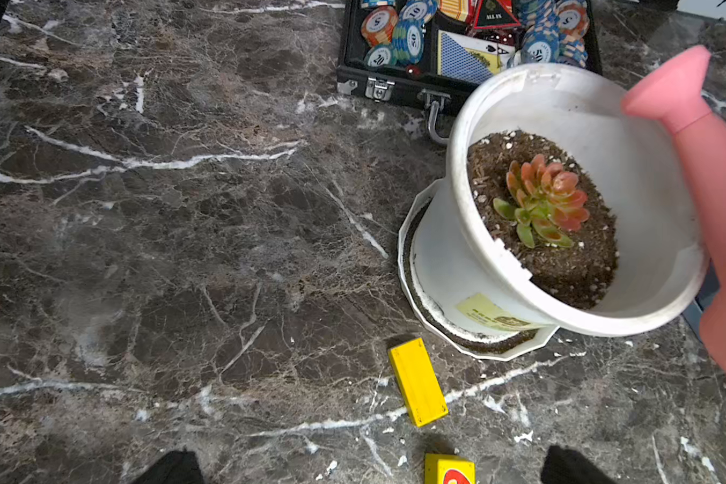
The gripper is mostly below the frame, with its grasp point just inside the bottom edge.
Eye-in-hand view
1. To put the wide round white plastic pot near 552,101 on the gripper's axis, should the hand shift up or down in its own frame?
up
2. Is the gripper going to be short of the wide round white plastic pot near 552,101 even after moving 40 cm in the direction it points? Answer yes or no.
no
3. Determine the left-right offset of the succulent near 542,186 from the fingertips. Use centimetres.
11.4 cm to the right
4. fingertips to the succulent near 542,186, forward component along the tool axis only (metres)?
0.171 m
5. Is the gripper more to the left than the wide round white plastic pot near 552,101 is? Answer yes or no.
yes
